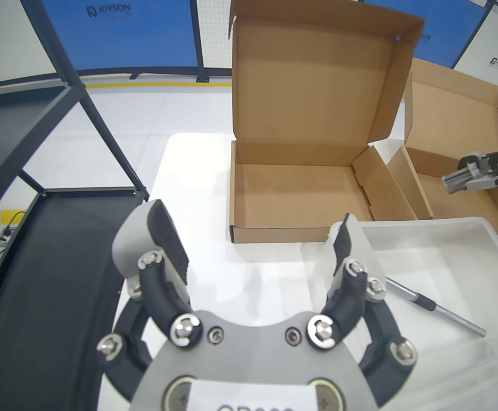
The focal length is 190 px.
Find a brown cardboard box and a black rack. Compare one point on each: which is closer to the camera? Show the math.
Brown cardboard box: at (320, 72), depth ≈ 33.8 cm
Black rack: at (61, 283), depth ≈ 46.2 cm
Compare the depths: 33.8 < 46.2
Closer: brown cardboard box
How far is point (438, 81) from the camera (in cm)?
44.1
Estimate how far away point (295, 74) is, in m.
0.34
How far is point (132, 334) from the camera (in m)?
0.07
